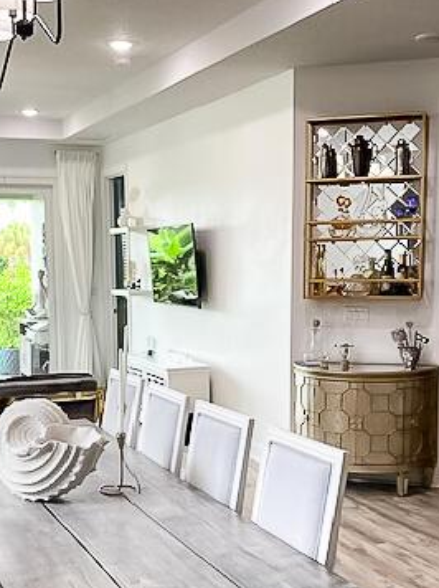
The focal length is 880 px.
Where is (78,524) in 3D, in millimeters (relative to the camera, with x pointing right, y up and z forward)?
(-401, -653, 2439)

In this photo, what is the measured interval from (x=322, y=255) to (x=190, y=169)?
1907 mm

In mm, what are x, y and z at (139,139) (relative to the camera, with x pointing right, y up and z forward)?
(-757, 1445, 8423)

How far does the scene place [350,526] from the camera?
476 centimetres

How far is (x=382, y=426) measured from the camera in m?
5.29

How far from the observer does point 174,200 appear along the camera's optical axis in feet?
25.1

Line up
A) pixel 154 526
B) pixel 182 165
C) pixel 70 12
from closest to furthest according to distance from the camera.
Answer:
1. pixel 154 526
2. pixel 70 12
3. pixel 182 165

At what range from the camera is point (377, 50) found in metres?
5.25

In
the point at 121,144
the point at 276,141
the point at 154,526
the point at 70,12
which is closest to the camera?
the point at 154,526

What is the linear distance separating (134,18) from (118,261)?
14.6ft

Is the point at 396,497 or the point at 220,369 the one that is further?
the point at 220,369

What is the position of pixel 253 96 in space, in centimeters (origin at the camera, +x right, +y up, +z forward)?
(23, 136, 625)

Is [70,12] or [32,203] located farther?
[32,203]

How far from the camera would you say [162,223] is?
25.9 feet

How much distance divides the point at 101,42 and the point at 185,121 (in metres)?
1.74

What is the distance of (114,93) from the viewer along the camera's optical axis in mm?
7335

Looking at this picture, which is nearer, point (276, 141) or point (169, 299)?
point (276, 141)

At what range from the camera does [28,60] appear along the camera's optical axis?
20.1 ft

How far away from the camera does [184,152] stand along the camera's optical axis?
7400 mm

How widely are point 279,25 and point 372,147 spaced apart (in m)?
1.27

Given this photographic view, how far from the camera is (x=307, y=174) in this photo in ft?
18.8

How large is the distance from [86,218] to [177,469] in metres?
6.39

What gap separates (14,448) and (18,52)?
3.80 m
